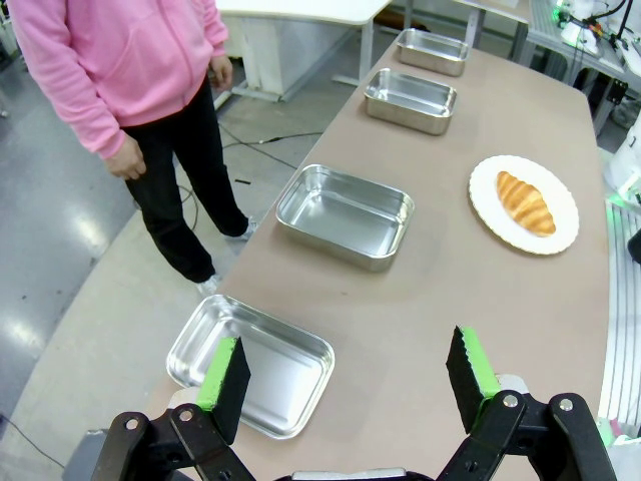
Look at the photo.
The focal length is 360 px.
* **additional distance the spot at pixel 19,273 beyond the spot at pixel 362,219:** 3 feet.
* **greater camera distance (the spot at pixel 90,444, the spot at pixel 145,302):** The spot at pixel 145,302.
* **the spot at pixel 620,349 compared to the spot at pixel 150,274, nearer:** The spot at pixel 620,349.
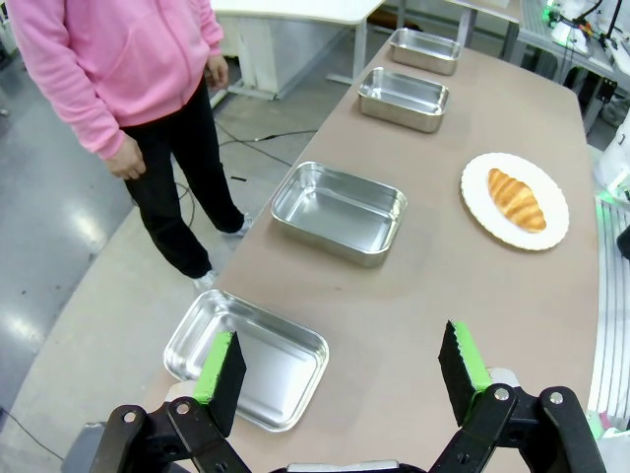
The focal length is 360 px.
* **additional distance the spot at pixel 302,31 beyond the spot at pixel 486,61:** 4 feet.
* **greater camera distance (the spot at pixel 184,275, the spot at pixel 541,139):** The spot at pixel 184,275.
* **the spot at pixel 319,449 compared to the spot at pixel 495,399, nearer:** The spot at pixel 495,399.
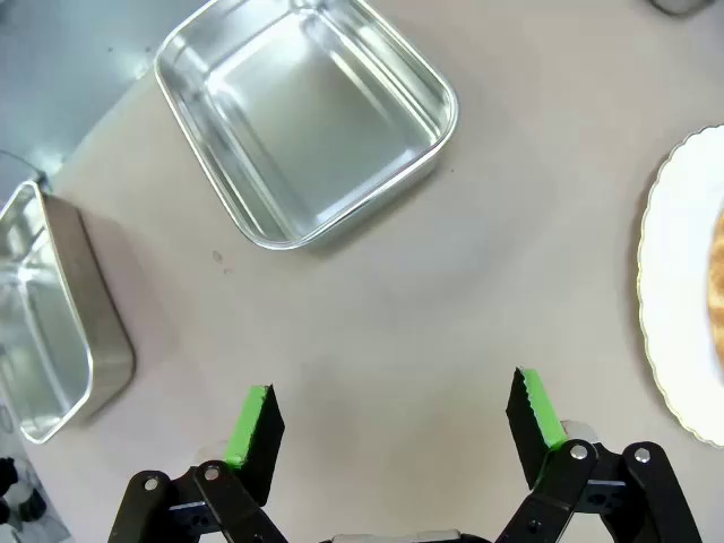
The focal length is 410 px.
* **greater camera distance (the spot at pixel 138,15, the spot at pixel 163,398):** The spot at pixel 138,15.
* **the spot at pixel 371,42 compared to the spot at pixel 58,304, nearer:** The spot at pixel 371,42.
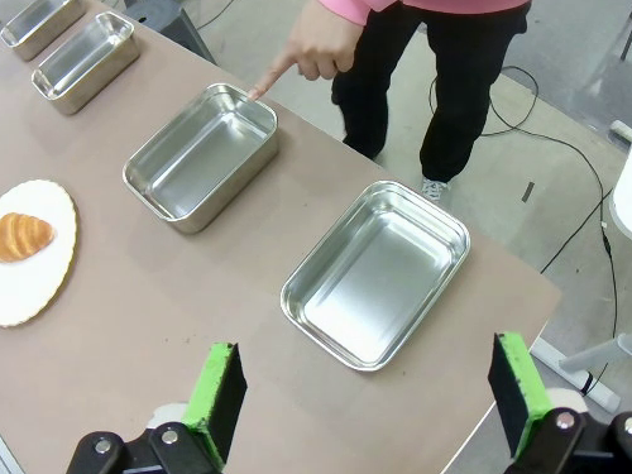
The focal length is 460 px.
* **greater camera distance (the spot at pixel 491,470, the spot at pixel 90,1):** The spot at pixel 491,470.
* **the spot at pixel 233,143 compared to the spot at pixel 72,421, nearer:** The spot at pixel 72,421.
